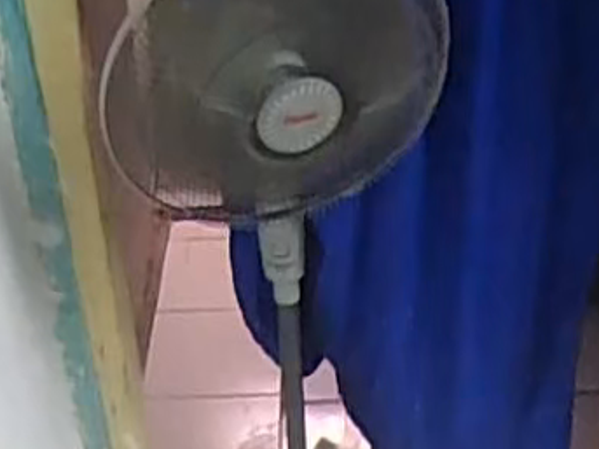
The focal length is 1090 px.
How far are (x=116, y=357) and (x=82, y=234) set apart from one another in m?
0.224

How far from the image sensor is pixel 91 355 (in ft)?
5.236

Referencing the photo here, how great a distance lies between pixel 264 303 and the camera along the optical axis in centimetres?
159.4

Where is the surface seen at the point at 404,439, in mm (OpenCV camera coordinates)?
(182, 373, 1868)

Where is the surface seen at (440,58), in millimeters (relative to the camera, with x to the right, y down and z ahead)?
(177, -207, 1362)

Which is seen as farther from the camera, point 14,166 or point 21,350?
point 21,350

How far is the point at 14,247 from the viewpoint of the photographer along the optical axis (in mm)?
1418

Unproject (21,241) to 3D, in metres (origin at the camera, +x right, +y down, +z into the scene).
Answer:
(-0.361, 0.023, 1.427)

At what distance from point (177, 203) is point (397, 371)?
45.5 cm

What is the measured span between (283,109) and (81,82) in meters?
0.340

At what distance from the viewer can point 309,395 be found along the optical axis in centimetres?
206.9

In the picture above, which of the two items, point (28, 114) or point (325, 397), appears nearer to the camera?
point (28, 114)

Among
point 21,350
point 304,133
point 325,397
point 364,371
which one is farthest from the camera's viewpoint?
point 325,397

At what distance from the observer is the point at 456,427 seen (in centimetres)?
184.0

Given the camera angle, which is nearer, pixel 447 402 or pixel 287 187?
pixel 287 187

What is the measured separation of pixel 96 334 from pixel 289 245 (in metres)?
0.332

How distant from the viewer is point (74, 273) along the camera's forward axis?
4.981 feet

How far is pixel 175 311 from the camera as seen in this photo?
6.995 feet

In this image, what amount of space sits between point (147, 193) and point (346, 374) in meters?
0.439

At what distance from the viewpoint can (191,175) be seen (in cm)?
171.7

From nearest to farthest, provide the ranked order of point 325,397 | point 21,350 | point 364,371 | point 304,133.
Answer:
point 304,133 < point 21,350 < point 364,371 < point 325,397

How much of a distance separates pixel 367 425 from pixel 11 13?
3.125 feet

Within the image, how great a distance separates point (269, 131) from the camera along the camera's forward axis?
4.112 feet
